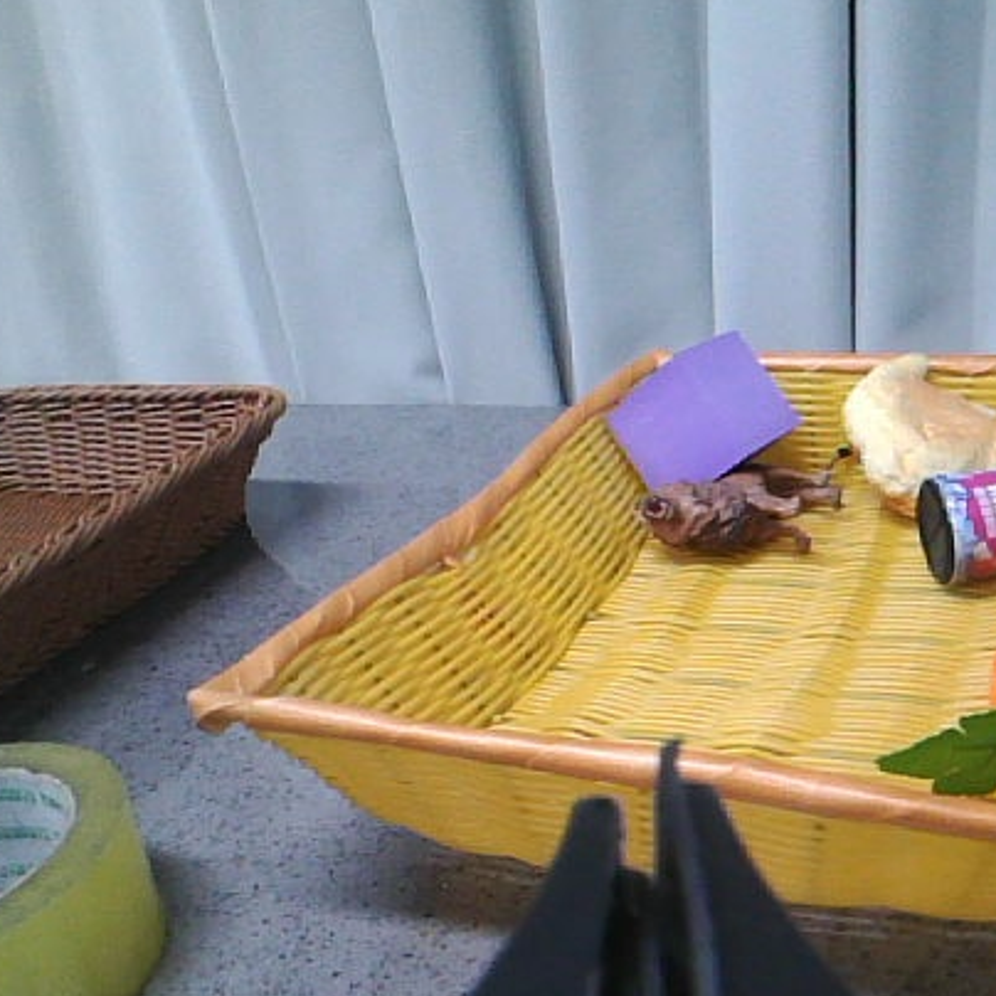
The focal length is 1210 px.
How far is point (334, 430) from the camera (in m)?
0.822
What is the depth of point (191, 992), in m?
0.362
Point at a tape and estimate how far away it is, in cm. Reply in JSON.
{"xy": [6, 925], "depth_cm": 32.4}
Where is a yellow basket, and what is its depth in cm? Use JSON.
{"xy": [504, 674], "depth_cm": 46.5}
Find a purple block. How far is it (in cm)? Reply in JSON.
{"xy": [708, 408], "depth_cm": 57.8}
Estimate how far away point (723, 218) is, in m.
0.735
